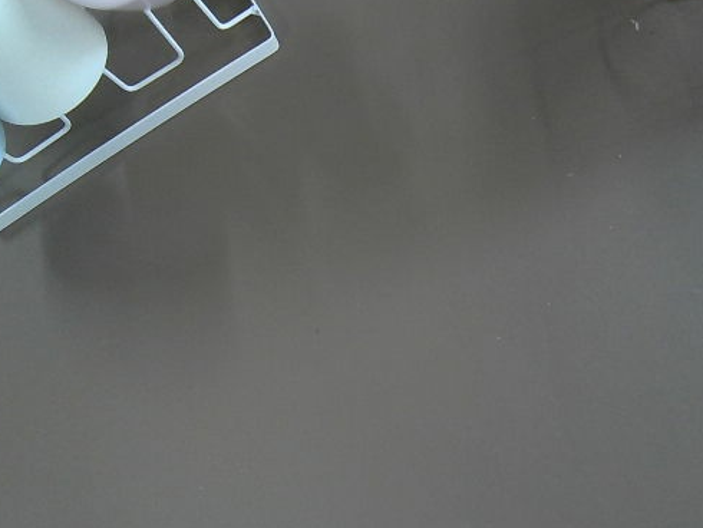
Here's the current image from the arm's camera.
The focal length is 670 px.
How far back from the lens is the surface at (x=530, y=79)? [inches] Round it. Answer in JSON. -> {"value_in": 16}
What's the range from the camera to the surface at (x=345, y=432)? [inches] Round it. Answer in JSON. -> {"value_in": 15}
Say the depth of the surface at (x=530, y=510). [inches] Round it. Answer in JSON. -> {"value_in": 14}
